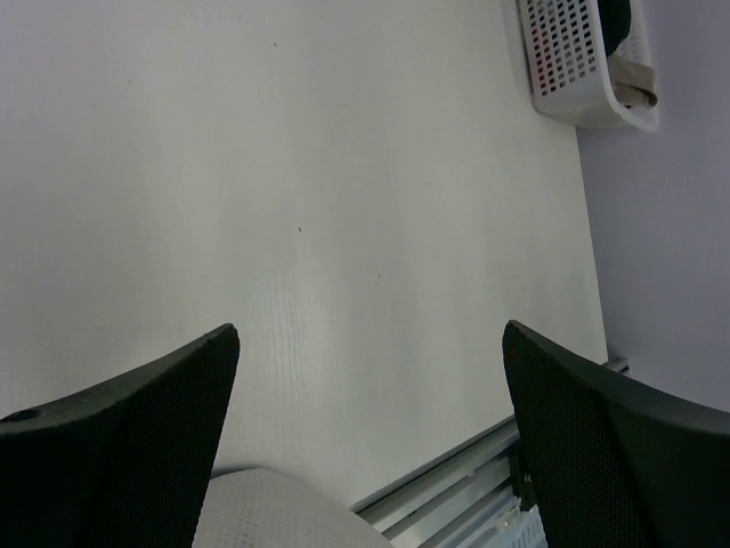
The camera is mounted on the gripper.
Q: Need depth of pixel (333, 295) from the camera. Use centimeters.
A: around 34.2 cm
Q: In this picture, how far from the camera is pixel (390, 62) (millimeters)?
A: around 419 mm
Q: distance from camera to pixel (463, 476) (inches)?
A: around 16.7 in
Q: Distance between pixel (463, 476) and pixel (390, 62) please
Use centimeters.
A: around 39.9 cm
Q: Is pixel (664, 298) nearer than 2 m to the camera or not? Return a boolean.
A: true
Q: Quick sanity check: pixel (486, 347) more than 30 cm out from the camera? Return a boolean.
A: true
